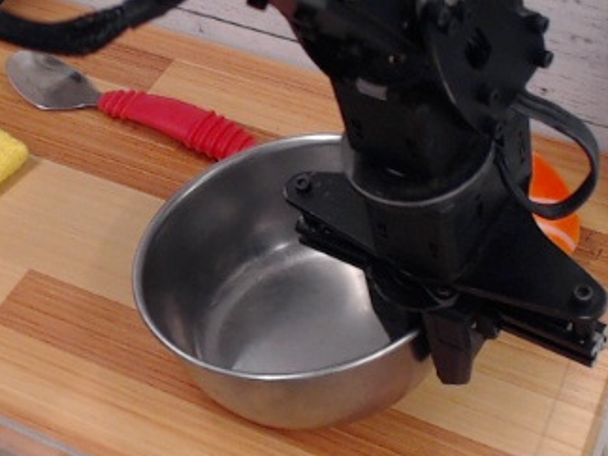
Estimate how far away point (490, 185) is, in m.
0.316
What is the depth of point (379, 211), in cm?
31.7
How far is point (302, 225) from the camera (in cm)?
37.2
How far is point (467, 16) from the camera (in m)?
0.245
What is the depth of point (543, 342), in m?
0.332
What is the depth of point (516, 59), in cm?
27.4
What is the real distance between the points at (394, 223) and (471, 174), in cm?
3.4
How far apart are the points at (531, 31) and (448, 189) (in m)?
0.043
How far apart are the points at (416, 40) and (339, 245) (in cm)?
13.0
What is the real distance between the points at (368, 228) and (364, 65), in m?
0.080
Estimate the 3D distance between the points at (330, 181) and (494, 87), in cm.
9.2
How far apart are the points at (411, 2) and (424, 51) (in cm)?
1.8
